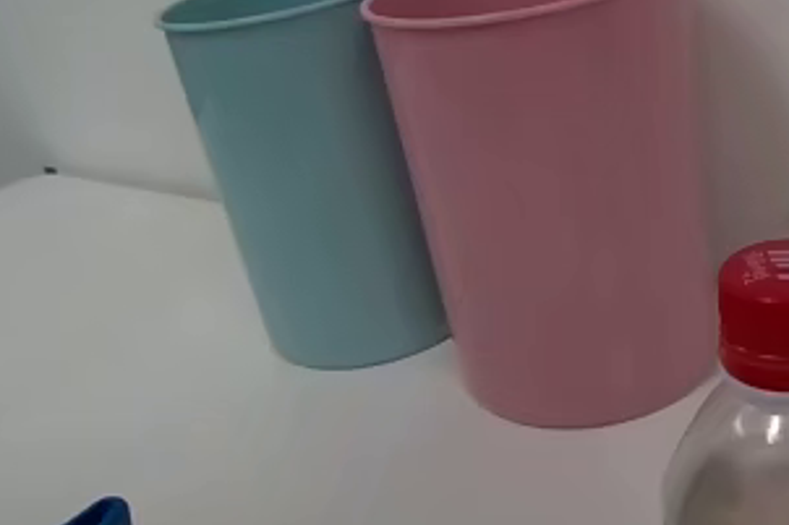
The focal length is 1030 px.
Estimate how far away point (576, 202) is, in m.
0.484
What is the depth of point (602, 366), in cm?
52.1
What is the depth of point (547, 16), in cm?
44.3
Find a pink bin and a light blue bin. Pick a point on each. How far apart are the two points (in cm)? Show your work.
Pink bin: pixel (552, 142), depth ~ 47.1 cm
Light blue bin: pixel (291, 105), depth ~ 56.1 cm
Offset across the image ~ 14.1 cm
Depth offset = 56.1 - 47.1 = 9.0 cm
Total distance = sqrt(offset across the image**2 + depth offset**2) = sqrt(14.1**2 + 9.0**2) = 16.7 cm
